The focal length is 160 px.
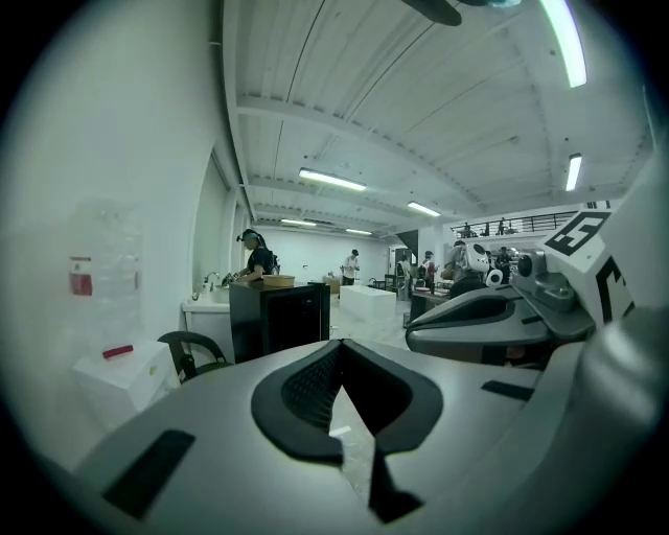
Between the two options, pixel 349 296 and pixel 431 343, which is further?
pixel 349 296

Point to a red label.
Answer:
(81, 277)

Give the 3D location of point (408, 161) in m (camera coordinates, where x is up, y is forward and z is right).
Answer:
(1.432, 1.834, 0.999)

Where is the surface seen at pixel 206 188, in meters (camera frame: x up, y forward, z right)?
(0.915, 1.461, -1.545)

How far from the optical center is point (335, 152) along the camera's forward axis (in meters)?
2.055

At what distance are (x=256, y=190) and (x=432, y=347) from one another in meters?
4.072

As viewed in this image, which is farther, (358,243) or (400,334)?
(358,243)

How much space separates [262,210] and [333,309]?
3.358 meters

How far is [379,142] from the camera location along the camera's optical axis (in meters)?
1.624

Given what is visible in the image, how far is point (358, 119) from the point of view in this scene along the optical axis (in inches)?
56.13

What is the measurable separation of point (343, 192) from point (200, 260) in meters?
3.102

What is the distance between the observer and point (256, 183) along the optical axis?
2.710 meters

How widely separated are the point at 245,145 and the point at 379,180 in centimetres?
238.5

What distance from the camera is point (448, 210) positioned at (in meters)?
3.542

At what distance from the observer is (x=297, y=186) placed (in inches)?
119.76

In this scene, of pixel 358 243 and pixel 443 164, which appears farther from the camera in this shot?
pixel 358 243

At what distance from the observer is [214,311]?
107.4 centimetres

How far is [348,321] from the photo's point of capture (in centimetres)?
311.2
